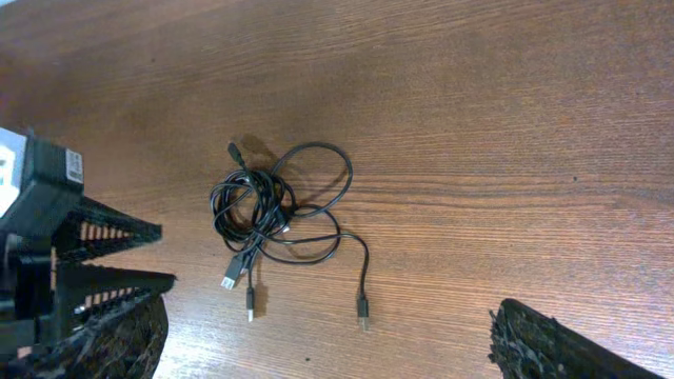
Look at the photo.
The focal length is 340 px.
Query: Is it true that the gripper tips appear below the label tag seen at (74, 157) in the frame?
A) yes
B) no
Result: A) yes
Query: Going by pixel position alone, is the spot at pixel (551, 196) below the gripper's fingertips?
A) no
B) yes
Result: A) no
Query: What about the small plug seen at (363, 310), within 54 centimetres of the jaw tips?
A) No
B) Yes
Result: B) Yes
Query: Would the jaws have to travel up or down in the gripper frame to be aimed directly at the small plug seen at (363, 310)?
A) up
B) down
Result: B) down
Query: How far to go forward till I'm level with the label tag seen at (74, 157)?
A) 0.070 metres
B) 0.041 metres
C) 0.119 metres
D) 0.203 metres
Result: C) 0.119 metres
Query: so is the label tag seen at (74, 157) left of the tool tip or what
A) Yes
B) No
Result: A) Yes
